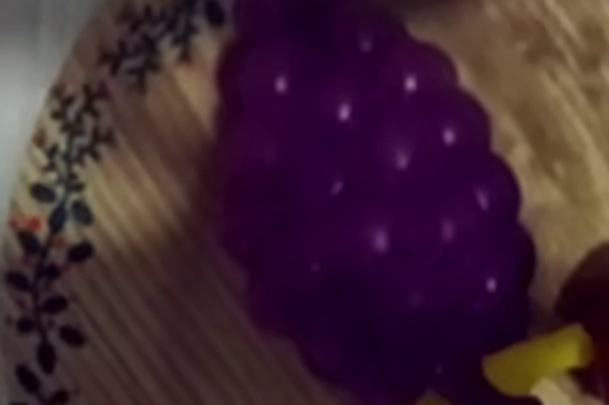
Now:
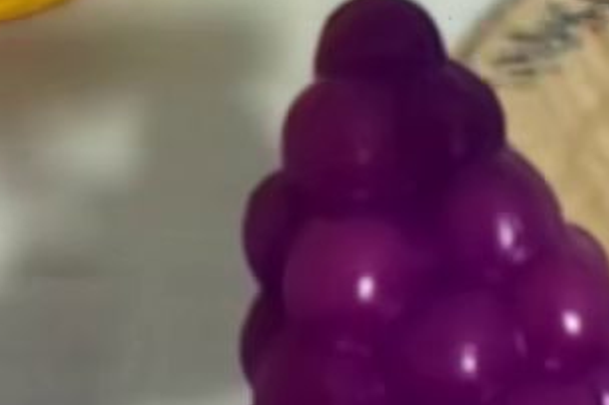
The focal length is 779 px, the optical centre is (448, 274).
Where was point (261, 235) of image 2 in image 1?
on the gripper
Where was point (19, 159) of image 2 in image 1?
out of view
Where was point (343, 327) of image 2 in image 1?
moved
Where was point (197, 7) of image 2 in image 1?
out of view
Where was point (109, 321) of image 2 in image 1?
out of view
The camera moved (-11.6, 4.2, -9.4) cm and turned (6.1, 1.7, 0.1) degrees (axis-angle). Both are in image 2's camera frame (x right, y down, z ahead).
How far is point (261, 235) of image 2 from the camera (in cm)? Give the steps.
Match in image 1: it moves with the camera, so can't triangulate
Estimated depth: about 11.0 cm
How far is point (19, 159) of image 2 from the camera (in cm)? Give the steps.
Match in image 1: out of view, so can't triangulate
Estimated depth: about 26.3 cm
